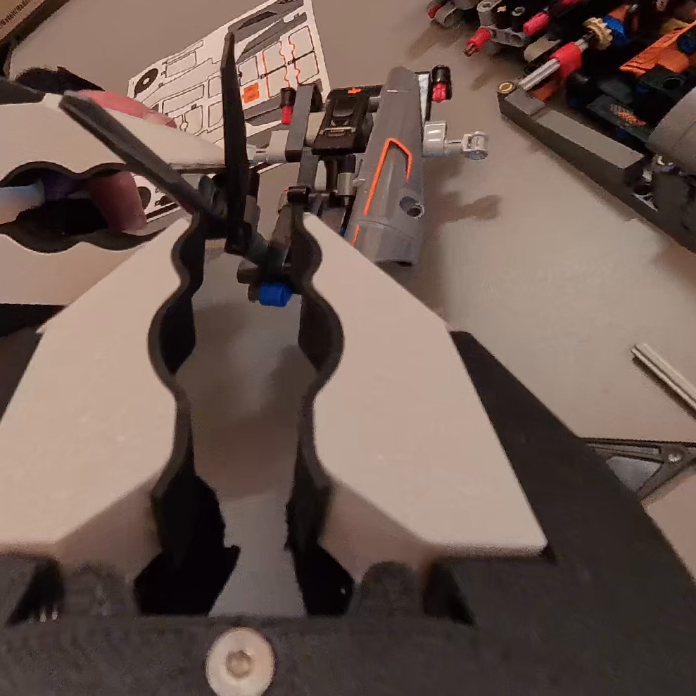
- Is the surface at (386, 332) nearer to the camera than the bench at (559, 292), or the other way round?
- The surface at (386, 332)
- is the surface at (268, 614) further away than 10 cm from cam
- Yes
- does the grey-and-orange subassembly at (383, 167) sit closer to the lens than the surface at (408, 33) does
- Yes
